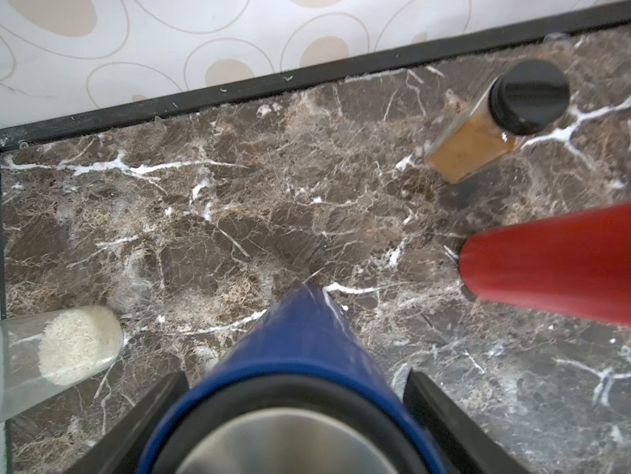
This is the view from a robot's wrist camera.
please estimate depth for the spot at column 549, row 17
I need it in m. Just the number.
0.32
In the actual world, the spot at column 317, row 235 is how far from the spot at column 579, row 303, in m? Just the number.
0.19
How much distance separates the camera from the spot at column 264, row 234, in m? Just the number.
0.27
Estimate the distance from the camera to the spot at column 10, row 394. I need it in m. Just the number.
0.16
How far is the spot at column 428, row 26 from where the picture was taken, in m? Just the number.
0.30
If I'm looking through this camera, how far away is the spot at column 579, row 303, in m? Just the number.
0.16
